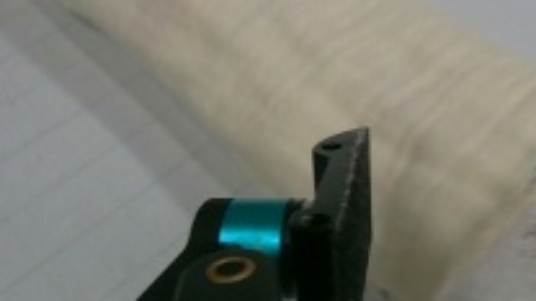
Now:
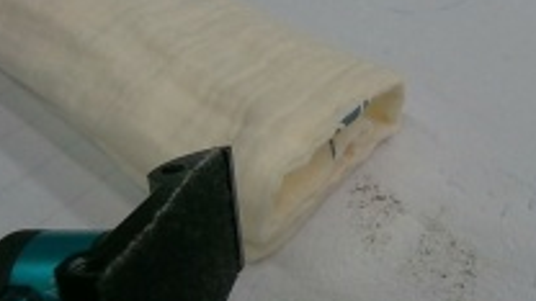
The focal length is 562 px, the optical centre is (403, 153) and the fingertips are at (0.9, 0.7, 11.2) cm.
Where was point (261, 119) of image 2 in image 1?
[436, 157]
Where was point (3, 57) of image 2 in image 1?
[136, 46]
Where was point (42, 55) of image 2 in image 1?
[177, 47]
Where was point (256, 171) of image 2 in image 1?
[435, 234]
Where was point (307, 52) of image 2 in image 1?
[481, 58]
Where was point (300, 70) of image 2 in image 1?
[478, 88]
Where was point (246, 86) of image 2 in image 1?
[413, 106]
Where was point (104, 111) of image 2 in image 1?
[244, 124]
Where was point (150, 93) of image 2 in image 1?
[298, 107]
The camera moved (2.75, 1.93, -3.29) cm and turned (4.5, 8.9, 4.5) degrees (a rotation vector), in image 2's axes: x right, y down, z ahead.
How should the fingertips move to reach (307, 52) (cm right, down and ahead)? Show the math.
In image 1: (481, 58)
Lens distortion: small
Without the rotation = (481, 58) rotated by (-4.5, -8.9, -4.5) degrees = (387, 101)
Shift in x = 387 - 307 = 80 px
Pixels from centre = 387 - 403 = -16 px
Depth = (focal length * move right - pixels from centre * move ahead) / shift = (562 * 2.75 - (-16) * (-3.29)) / 80 = (1545.5 - 52.64) / 80 = 1492.86 / 80 = 18.7 cm
Right of the camera = (x - centre x) * depth / focal length = (307 - 403) * 18.7 / 562 = -3.2 cm
Down from the camera = (y - centre y) * depth / focal length = (52 - 153) * 18.7 / 562 = -3.4 cm
Offset = (right, down, depth) - fingertips = (-3.2, -3.4, 18.7) - (0.9, 0.7, 11.2) = (-4.1, -4.1, 7.5) cm
Between the fingers? no
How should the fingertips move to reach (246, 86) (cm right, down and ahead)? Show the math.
In image 1: (413, 106)
Lens distortion: small
Without the rotation = (413, 106) rotated by (-4.5, -8.9, -4.5) degrees = (323, 153)
Shift in x = 323 - 246 = 77 px
Pixels from centre = 323 - 403 = -80 px
Depth = (focal length * move right - pixels from centre * move ahead) / shift = (562 * 2.75 - (-80) * (-3.29)) / 77 = (1545.5 - 263.2) / 77 = 1282.3 / 77 = 16.7 cm
Right of the camera = (x - centre x) * depth / focal length = (246 - 403) * 16.7 / 562 = -4.7 cm
Down from the camera = (y - centre y) * depth / focal length = (86 - 153) * 16.7 / 562 = -2.0 cm
Offset = (right, down, depth) - fingertips = (-4.7, -2.0, 16.7) - (0.9, 0.7, 11.2) = (-5.6, -2.7, 5.5) cm
Between the fingers? no
